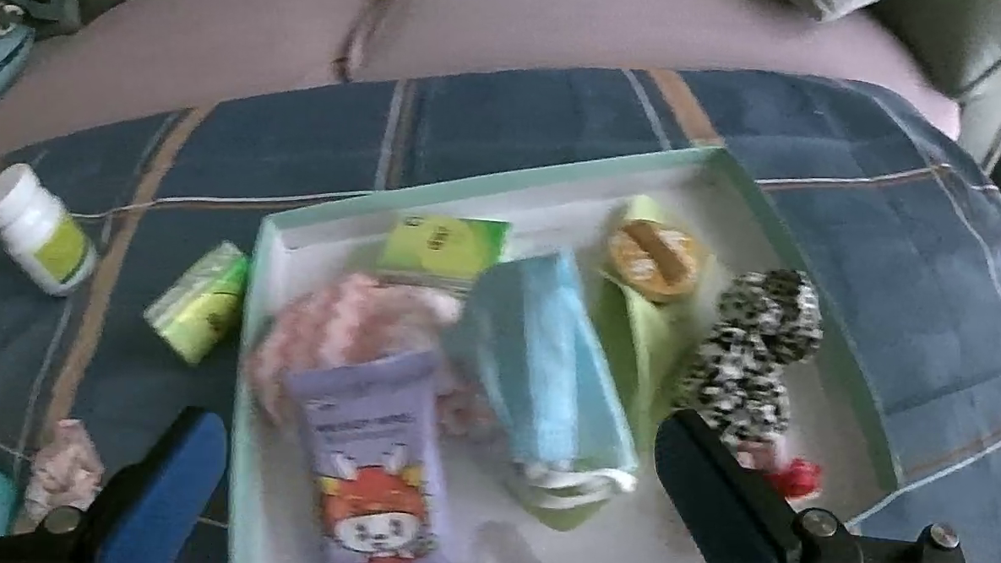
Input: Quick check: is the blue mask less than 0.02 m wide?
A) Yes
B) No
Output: B
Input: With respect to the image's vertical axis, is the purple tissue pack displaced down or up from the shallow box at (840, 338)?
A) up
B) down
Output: B
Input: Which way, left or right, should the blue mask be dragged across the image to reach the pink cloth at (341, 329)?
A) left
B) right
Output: A
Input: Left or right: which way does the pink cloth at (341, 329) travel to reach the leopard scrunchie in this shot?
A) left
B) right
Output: B
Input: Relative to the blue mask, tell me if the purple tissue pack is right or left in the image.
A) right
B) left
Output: B
